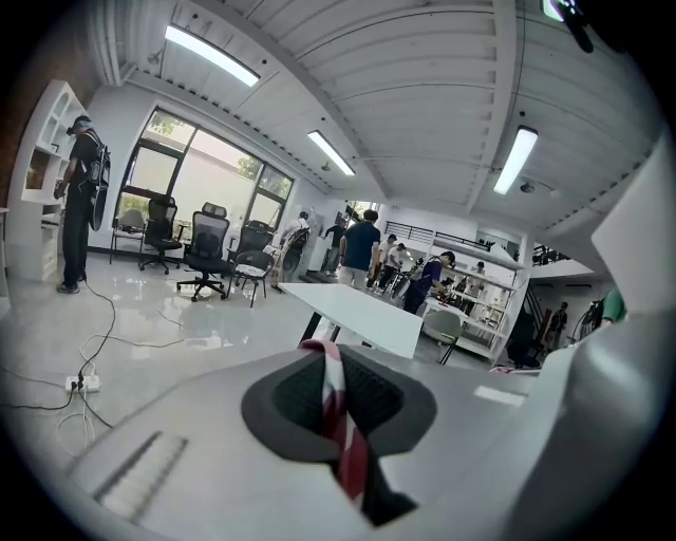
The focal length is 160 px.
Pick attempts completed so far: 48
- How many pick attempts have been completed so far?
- 48 pick attempts
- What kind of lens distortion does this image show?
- Wide-angle fisheye distortion
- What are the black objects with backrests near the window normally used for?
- They are normally used for sitting on.
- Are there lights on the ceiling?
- Yes, there are
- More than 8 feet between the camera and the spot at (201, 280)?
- No.
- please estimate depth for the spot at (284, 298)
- Around 8.4 feet.
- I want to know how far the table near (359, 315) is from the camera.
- Around 2.4 feet.
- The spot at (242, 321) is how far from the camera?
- Around 5.1 feet.
